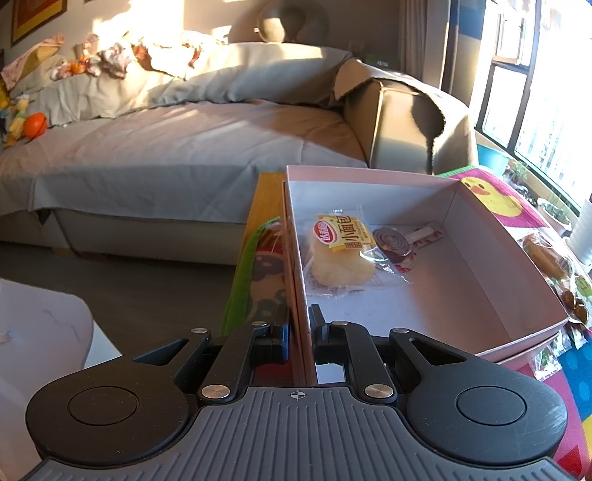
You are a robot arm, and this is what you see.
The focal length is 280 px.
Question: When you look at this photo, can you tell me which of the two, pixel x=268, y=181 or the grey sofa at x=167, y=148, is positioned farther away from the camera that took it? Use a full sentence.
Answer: In this photo, of pixel x=268, y=181 and the grey sofa at x=167, y=148, the more distant one is the grey sofa at x=167, y=148.

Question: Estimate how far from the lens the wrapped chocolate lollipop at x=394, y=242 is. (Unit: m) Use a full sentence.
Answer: Measured from the camera, the wrapped chocolate lollipop at x=394, y=242 is 0.269 m away.

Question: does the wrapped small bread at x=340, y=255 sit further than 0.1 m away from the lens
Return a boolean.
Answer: true

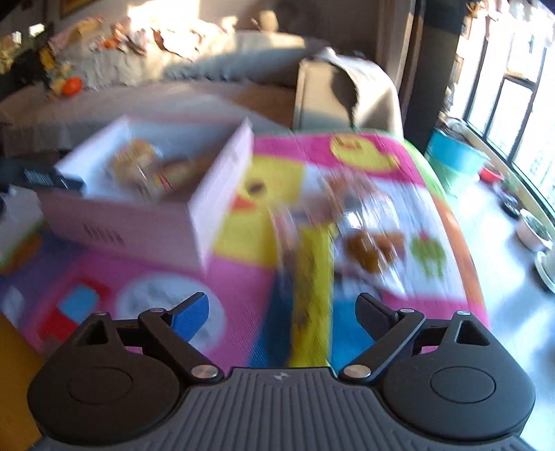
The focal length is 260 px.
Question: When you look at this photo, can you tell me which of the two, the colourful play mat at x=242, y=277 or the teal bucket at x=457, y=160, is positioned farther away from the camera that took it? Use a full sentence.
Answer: In this photo, of the colourful play mat at x=242, y=277 and the teal bucket at x=457, y=160, the more distant one is the teal bucket.

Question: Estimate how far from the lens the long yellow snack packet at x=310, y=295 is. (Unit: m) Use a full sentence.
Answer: Measured from the camera, the long yellow snack packet at x=310, y=295 is 0.179 m away.

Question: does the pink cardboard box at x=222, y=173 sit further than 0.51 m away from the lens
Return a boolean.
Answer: false

